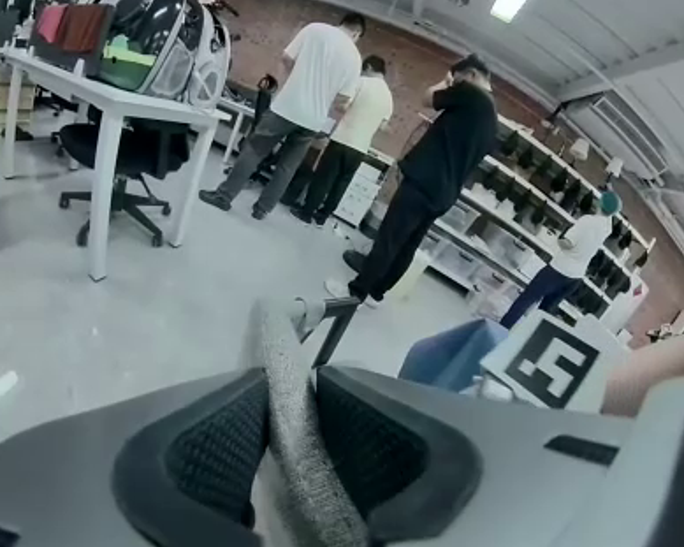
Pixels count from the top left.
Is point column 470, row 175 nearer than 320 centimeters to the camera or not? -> yes
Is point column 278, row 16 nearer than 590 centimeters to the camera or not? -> yes
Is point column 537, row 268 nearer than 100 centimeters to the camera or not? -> no
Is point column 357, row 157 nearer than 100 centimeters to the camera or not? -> no
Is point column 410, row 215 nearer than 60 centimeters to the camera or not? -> no
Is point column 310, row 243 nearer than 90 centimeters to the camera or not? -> no
